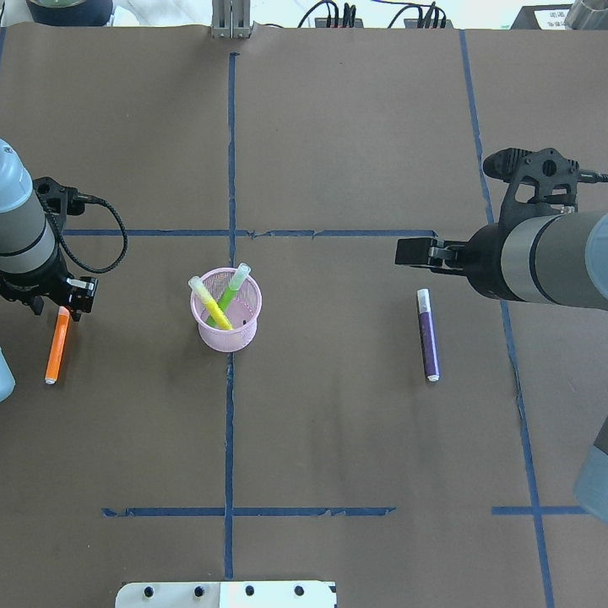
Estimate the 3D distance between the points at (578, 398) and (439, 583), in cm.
31.9
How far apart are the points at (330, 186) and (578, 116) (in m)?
0.438
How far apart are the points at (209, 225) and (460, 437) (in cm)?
46.8
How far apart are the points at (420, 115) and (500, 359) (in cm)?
42.4
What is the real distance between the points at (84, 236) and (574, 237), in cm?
67.3
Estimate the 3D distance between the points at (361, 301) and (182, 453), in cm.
33.1
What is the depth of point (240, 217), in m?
0.906
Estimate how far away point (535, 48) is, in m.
1.028
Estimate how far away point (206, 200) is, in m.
0.918
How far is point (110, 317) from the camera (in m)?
0.851
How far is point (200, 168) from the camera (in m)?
0.938
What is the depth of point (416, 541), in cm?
74.2
